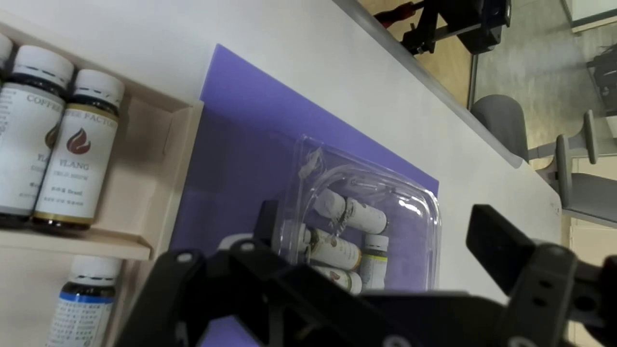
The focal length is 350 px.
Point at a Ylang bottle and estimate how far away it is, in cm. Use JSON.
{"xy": [79, 163], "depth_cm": 16.7}
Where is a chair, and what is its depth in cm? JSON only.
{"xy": [511, 126], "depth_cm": 155.0}
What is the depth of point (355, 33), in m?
0.351
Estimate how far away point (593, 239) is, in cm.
420.5
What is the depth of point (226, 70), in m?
0.249
